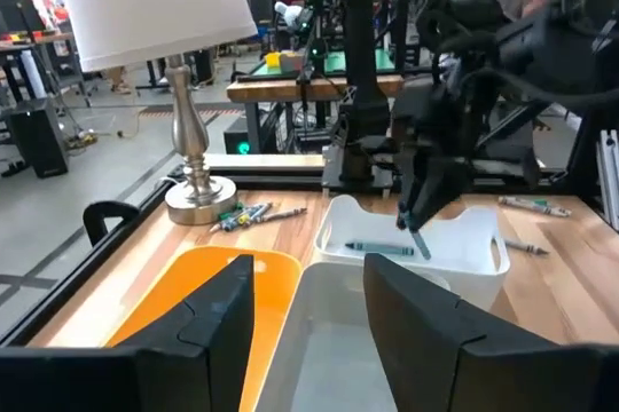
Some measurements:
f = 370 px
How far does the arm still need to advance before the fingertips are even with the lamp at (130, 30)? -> It's 38.2 centimetres.
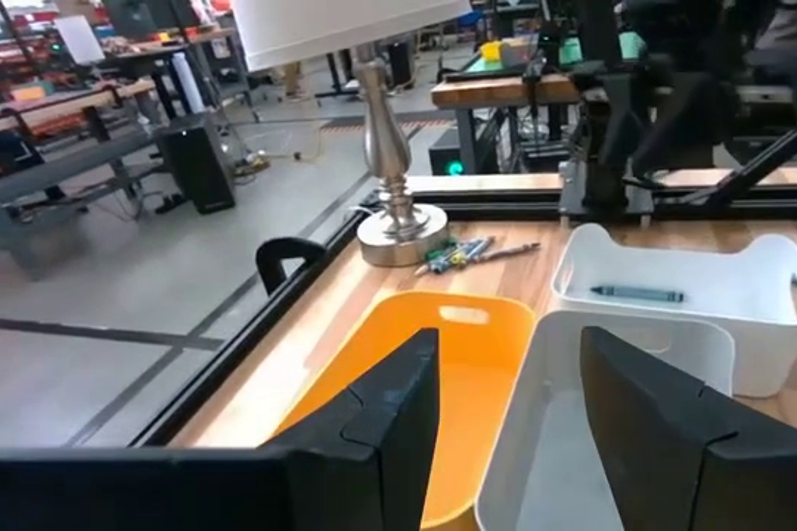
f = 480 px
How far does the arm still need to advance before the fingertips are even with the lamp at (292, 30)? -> It's 39.0 centimetres.
